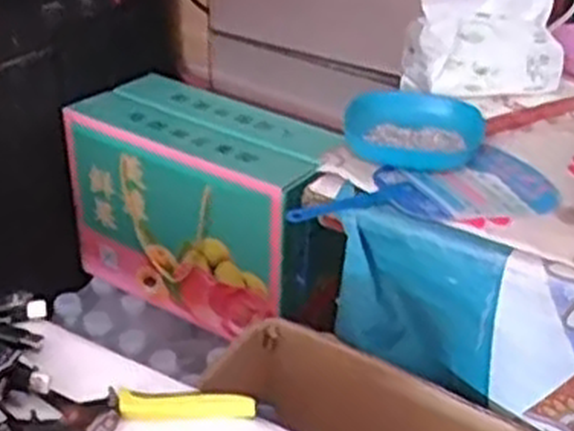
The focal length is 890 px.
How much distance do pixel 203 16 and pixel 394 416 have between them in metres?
0.573

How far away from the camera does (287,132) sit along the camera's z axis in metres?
1.054

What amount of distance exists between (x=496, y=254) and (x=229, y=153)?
38.1 centimetres

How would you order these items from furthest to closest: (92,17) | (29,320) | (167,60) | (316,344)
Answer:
(167,60), (92,17), (316,344), (29,320)

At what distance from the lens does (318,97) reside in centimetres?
111.5

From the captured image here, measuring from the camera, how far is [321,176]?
0.817m

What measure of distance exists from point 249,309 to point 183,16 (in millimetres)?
393

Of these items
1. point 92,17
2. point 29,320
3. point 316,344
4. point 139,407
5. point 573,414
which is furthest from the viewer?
point 92,17

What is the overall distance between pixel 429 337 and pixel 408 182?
0.149 metres

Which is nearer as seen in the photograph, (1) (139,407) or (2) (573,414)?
(1) (139,407)

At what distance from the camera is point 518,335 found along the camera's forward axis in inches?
28.93

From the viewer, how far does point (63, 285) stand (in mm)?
1168

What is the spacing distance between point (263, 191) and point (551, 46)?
33.9 cm

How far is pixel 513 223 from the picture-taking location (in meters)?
0.757

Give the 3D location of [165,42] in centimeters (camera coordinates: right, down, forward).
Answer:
(-15.8, -22.7, 119.6)

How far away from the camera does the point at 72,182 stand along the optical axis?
1.117 m

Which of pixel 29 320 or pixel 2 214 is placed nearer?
pixel 29 320

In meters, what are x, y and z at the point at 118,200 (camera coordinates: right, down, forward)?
(-0.200, -0.017, 1.088)

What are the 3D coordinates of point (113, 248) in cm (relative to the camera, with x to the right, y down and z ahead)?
(-21.5, 4.1, 113.9)

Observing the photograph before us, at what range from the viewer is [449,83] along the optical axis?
907mm

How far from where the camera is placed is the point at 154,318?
1161 mm

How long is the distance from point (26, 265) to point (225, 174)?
11.83 inches

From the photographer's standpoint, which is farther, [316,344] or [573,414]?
[316,344]
